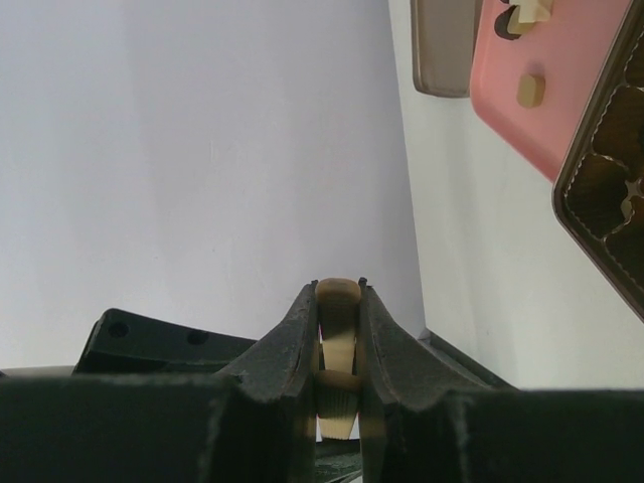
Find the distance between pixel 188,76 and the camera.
Somewhere near 0.751 m.

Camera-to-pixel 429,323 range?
About 0.743 m from the camera.

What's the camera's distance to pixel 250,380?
About 0.072 m.

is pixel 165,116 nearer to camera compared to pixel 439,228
no

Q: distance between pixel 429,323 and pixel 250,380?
Around 0.710 m.

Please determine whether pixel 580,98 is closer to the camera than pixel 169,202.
yes

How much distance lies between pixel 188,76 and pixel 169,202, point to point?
They're about 0.217 m apart.

